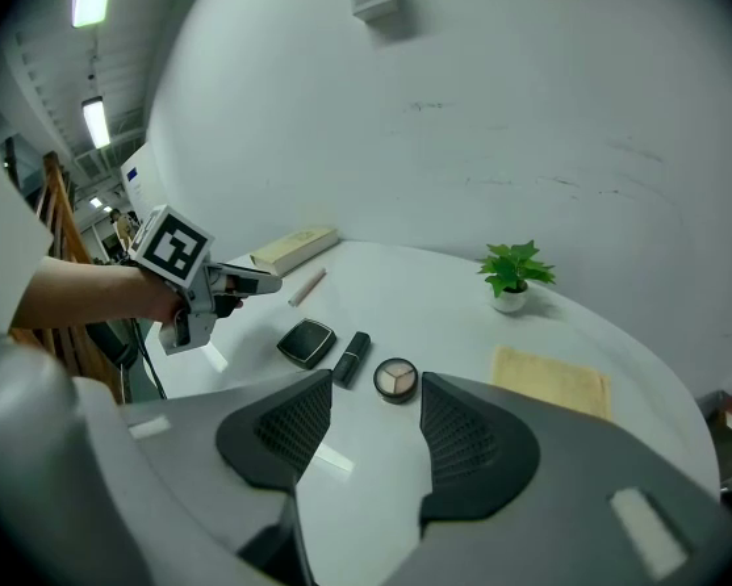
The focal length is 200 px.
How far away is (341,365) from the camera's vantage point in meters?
0.23

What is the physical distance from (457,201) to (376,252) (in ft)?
0.75

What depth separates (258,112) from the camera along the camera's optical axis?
47.0cm

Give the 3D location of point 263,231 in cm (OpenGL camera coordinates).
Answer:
(-47.5, 27.5, -84.4)

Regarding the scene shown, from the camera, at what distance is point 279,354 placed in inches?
11.23

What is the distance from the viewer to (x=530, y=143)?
0.23 meters

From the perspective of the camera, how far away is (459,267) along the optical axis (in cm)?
38.9

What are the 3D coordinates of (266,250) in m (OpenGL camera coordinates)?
(-0.283, 0.118, -0.527)

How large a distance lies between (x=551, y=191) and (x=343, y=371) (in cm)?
46.2

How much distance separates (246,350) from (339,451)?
220 millimetres

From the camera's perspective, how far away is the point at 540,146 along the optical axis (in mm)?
221

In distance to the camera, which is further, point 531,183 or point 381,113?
point 381,113

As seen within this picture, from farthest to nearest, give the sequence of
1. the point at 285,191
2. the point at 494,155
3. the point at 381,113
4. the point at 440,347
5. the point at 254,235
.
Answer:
the point at 254,235
the point at 285,191
the point at 381,113
the point at 494,155
the point at 440,347

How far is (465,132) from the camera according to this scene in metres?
0.28

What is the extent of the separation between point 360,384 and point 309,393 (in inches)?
6.55

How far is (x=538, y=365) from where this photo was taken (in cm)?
18.9

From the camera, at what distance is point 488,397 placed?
6.1cm

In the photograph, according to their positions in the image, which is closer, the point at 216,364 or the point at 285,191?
the point at 216,364

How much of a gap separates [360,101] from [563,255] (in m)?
0.55

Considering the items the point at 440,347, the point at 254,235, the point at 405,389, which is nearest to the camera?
the point at 405,389

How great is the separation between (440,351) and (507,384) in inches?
3.60

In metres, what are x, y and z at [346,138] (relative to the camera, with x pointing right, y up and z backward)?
(-0.053, 0.372, -0.404)

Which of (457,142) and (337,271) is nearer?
(457,142)
